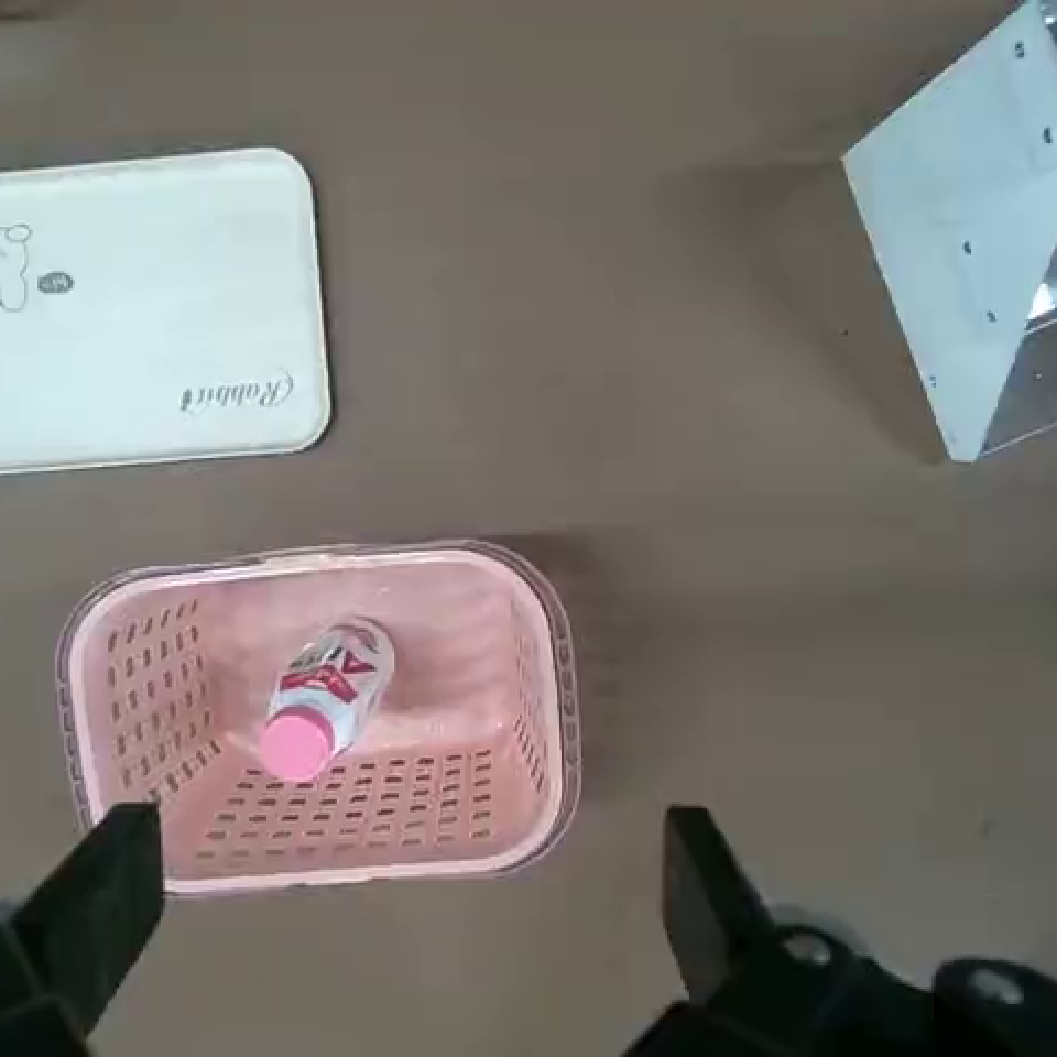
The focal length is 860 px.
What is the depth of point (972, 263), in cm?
51.6
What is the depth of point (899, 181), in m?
0.557
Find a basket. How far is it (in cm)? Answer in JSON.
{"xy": [353, 818], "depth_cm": 57.3}
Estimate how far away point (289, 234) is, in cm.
62.9
